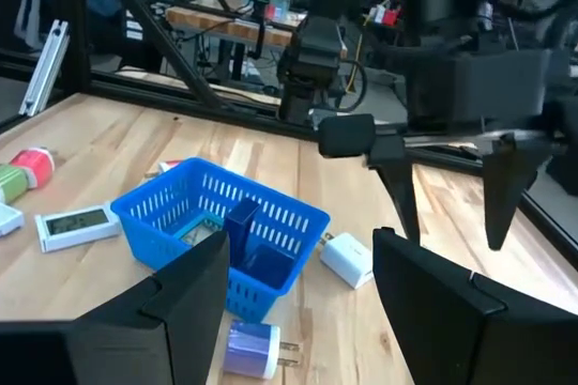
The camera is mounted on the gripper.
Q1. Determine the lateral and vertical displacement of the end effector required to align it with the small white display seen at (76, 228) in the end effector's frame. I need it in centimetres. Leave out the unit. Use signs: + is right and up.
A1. -18.4, -8.2

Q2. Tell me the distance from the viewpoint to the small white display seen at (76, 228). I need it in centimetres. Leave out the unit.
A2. 30.2

